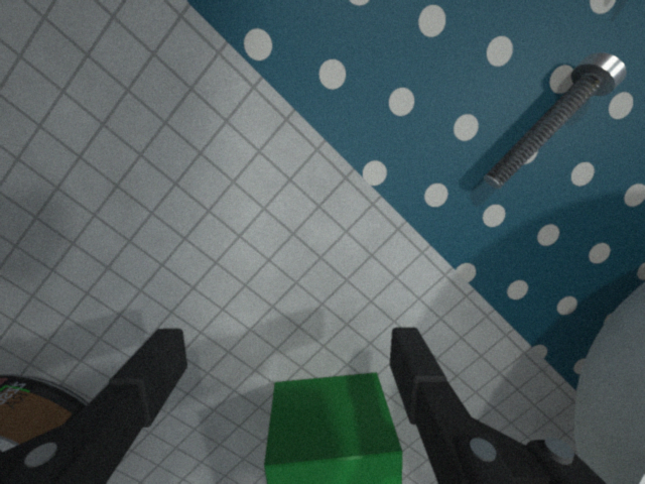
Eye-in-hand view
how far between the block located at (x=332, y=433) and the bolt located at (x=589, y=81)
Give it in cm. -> 16.3 cm.
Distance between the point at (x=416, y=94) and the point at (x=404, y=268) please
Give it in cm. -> 7.2 cm.
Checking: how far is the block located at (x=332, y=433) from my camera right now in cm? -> 12.0 cm.
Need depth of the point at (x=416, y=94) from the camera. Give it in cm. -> 11.6 cm.
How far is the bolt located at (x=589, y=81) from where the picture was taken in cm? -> 10.8 cm.
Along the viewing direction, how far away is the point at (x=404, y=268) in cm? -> 13.6 cm.
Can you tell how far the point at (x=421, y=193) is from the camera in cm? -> 12.7 cm.
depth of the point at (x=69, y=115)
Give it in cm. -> 11.1 cm.
